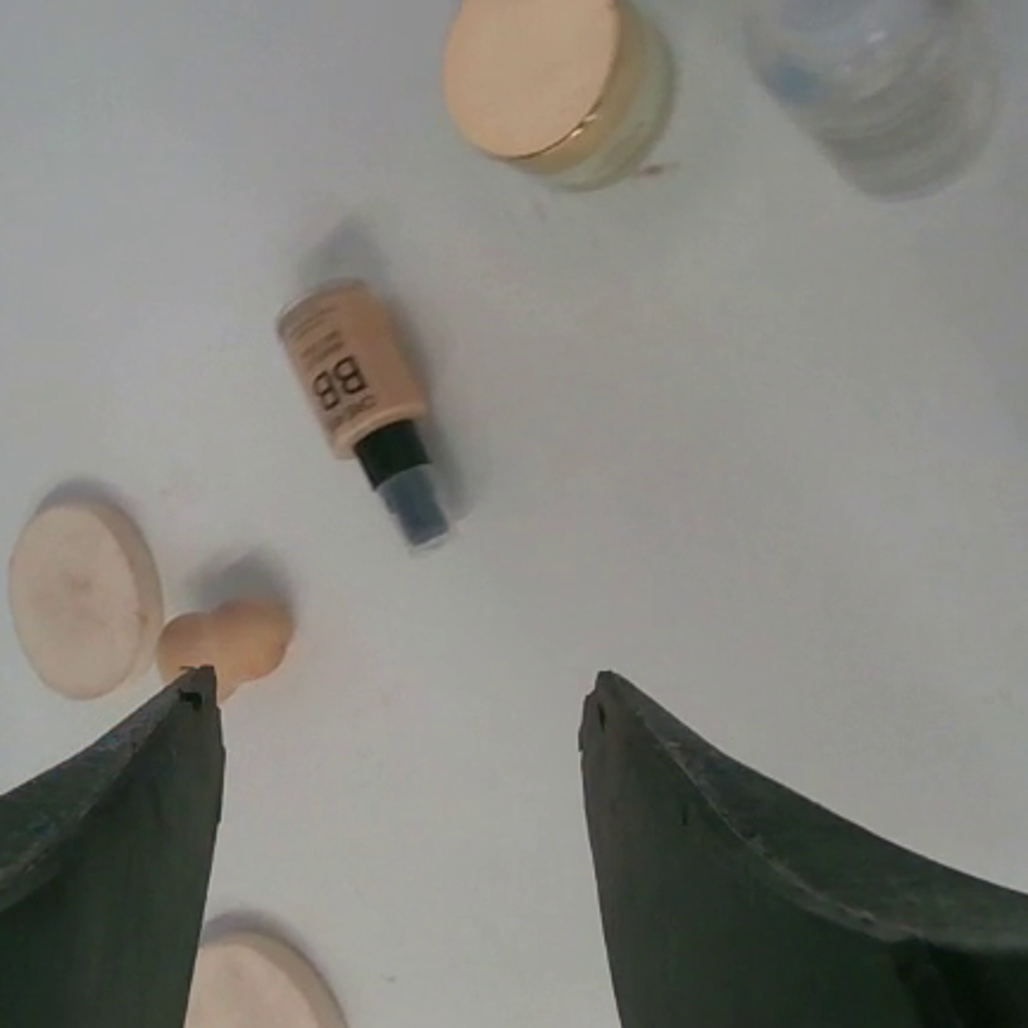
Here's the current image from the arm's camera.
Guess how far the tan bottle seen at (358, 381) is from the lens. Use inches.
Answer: It's 13.4 in away.
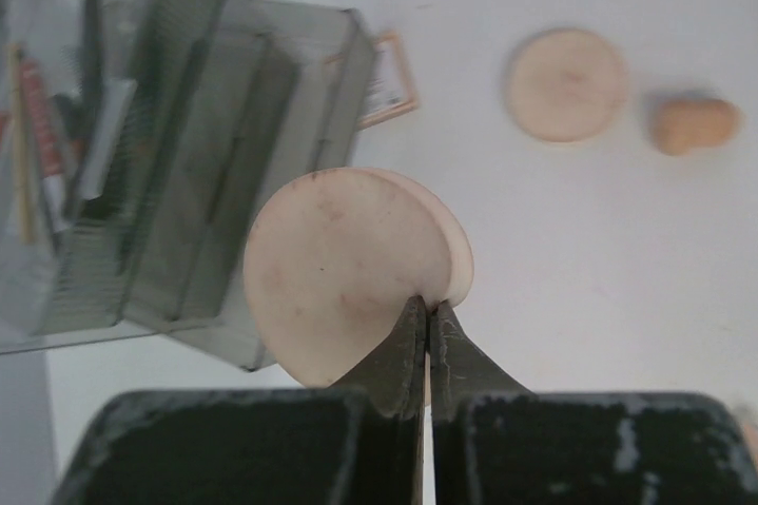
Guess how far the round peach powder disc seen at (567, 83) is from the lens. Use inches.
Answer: It's 13.7 in away.
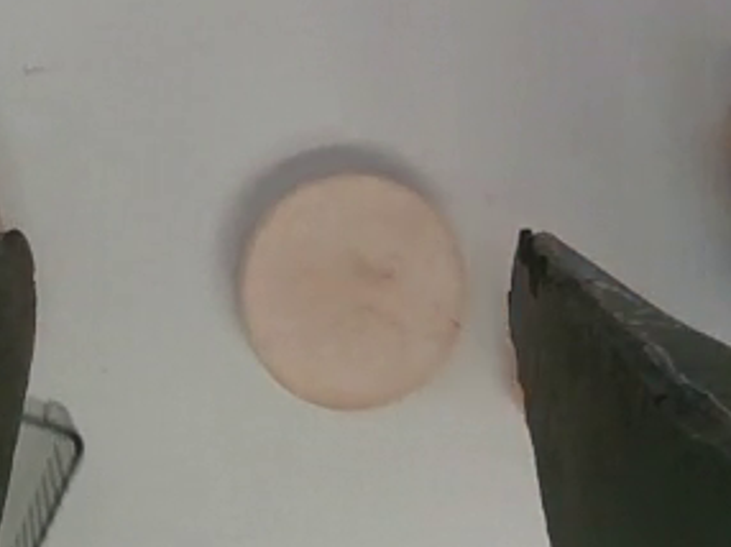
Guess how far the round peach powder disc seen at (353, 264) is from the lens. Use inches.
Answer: It's 16.4 in away.
